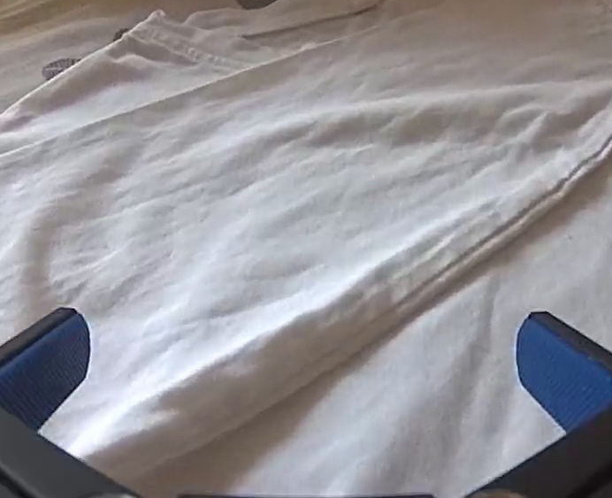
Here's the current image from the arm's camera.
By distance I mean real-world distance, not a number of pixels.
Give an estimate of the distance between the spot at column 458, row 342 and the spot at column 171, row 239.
10.1 cm

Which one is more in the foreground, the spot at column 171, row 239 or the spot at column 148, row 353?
the spot at column 148, row 353

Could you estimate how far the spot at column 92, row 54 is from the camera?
29.0 cm

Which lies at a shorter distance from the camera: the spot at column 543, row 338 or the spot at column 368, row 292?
the spot at column 543, row 338

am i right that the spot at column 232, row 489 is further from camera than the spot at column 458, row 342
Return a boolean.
false

